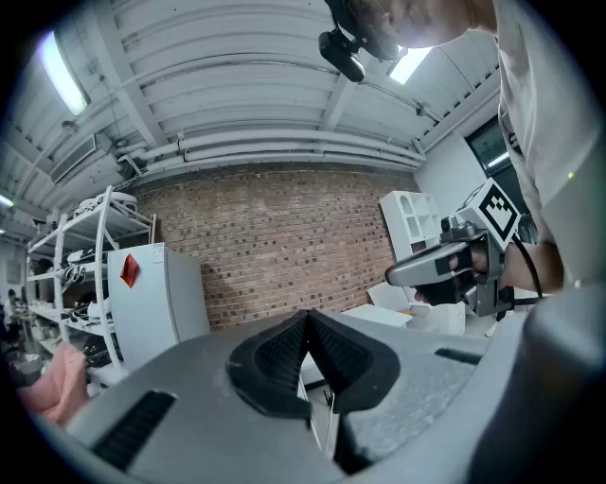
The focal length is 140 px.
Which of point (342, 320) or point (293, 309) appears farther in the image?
point (293, 309)

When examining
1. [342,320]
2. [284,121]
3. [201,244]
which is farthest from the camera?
[284,121]

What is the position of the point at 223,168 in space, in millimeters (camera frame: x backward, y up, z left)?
(-1409, 818, 912)

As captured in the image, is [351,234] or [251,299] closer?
[251,299]

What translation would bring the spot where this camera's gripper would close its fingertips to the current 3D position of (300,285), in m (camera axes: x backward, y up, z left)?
(-1.218, -0.385, 0.040)

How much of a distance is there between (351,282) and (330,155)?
4.959 ft

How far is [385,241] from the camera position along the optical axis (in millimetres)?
1680

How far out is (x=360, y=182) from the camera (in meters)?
1.796

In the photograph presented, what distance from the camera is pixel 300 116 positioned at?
1368mm

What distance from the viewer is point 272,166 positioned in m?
1.544

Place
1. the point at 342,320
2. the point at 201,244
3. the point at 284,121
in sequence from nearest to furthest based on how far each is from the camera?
the point at 342,320 → the point at 201,244 → the point at 284,121

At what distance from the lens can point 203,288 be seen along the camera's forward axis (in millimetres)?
1052

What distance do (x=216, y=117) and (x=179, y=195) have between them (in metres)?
0.932

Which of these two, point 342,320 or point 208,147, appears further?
point 208,147

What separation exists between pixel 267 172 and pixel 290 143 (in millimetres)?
410

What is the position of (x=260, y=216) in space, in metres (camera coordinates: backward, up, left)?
(-1.389, 0.243, 0.432)

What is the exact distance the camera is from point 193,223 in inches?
47.73

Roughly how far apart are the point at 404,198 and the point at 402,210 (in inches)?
8.43

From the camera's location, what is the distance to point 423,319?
42.39 inches

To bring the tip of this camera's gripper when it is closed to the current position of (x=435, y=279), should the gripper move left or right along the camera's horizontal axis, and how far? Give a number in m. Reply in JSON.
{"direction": "right", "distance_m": 0.143}

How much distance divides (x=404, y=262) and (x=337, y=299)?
1.360 metres

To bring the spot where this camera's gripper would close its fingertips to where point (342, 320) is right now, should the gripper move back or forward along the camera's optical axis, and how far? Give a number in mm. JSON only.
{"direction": "back", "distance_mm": 22}

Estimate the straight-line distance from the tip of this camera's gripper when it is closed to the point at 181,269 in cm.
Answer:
106.4

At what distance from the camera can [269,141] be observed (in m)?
1.328

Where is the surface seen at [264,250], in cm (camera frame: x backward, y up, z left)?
(-132.6, -9.4, 37.3)

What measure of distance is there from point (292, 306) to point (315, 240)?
27.28 inches

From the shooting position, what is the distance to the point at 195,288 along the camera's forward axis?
36.28 inches
